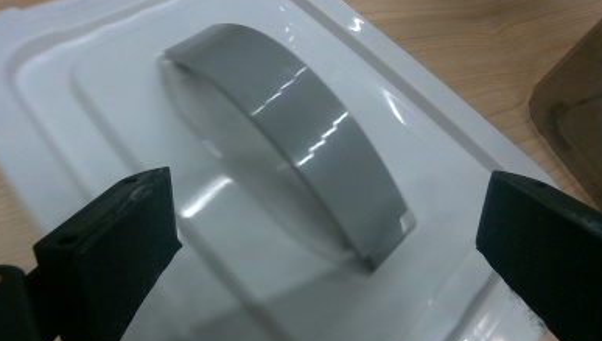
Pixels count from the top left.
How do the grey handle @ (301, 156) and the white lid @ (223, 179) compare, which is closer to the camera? grey handle
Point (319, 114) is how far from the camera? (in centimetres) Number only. 10.7
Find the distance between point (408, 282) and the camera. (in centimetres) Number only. 13.4
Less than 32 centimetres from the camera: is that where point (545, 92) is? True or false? true
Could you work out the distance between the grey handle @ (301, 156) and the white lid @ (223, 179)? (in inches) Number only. 2.0
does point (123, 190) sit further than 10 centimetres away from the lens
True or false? false
